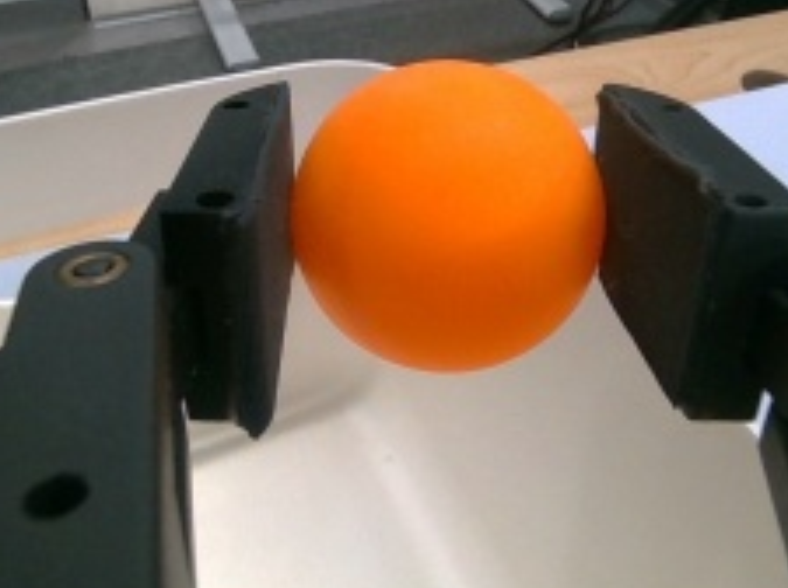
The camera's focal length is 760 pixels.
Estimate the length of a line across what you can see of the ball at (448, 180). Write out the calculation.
Physical size ≈ 4.6 cm
Edge pixels: (448, 61), (448, 372)
Size in pixels = 372 - 61 = 311 px
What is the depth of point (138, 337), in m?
0.068
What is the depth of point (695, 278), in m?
0.086
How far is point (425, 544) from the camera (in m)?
0.262
